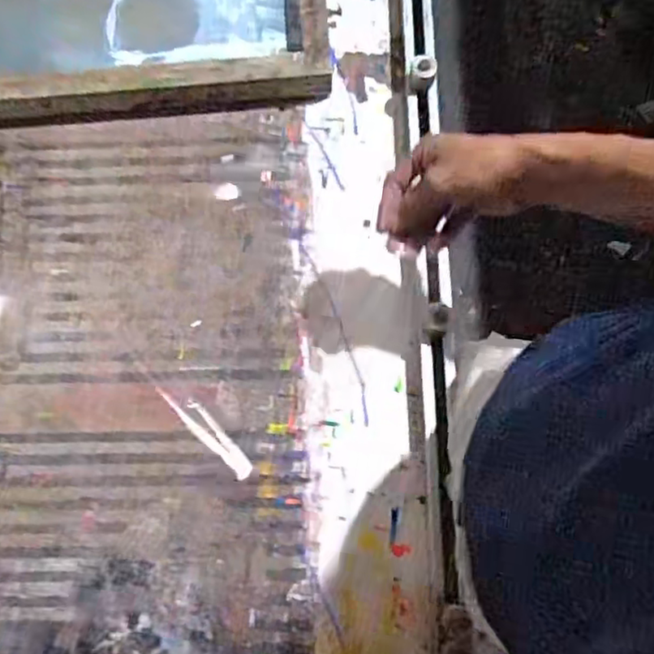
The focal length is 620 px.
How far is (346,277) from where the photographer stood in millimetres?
717

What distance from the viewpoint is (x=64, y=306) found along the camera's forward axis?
0.709 meters

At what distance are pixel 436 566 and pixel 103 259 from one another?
0.504m

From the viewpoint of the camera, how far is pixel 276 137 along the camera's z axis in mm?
763

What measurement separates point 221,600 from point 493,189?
47.1 centimetres

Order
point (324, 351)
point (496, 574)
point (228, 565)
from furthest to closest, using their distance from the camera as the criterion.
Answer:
point (324, 351)
point (228, 565)
point (496, 574)

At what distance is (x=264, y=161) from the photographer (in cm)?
75.5

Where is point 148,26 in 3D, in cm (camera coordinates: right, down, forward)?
(-21.8, -36.5, 78.2)

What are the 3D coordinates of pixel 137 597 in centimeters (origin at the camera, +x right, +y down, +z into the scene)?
(-19.4, 27.9, 61.9)

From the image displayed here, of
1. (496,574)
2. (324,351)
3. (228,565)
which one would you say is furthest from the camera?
(324,351)

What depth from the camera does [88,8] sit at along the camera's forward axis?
810mm

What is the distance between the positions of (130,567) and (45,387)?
21.9 cm

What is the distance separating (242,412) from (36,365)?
0.239 m

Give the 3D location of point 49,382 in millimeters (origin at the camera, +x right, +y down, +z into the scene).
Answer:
(-309, 64, 685)

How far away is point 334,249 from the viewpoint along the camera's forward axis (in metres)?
0.726

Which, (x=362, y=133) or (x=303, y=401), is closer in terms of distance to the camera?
(x=303, y=401)

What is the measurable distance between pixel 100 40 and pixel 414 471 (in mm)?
643

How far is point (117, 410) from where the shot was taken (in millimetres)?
673

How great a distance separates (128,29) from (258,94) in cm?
18.1

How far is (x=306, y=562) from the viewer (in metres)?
0.627

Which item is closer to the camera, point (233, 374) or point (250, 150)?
point (233, 374)

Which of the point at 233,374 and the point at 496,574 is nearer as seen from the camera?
the point at 496,574

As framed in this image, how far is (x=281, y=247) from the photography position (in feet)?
2.373
